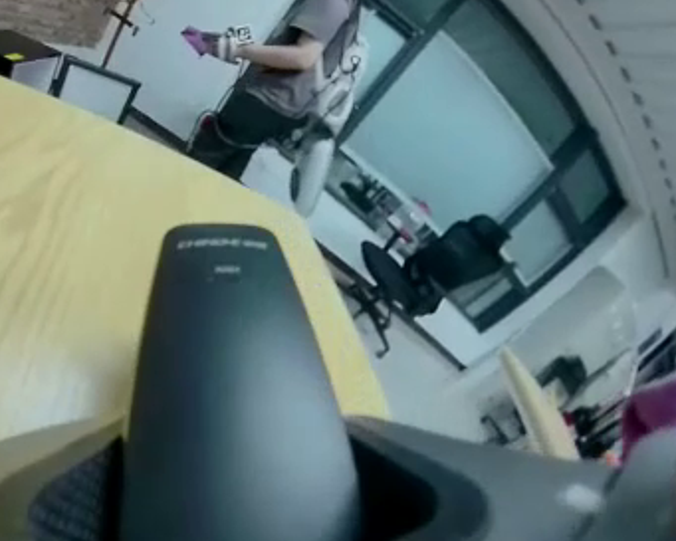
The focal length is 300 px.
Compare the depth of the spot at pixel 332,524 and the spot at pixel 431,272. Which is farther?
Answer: Of the spot at pixel 332,524 and the spot at pixel 431,272, the more remote from the camera is the spot at pixel 431,272.
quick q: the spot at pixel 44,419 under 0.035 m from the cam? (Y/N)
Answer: N
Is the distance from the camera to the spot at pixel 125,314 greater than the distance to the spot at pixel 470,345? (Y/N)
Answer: N
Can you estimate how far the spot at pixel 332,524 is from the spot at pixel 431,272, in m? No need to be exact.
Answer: The distance of the spot at pixel 431,272 from the spot at pixel 332,524 is about 2.2 m.
